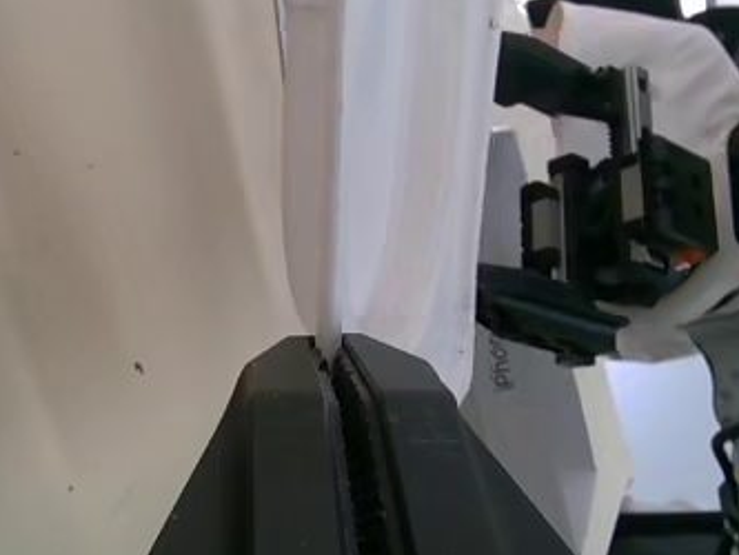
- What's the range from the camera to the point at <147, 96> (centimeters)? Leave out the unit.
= 21.6
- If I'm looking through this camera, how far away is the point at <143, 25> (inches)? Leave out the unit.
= 8.6
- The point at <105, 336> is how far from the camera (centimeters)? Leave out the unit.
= 18.5
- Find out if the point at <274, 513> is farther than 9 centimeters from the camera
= No
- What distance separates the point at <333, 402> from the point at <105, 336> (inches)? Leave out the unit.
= 4.6
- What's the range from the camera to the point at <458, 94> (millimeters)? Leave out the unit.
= 141
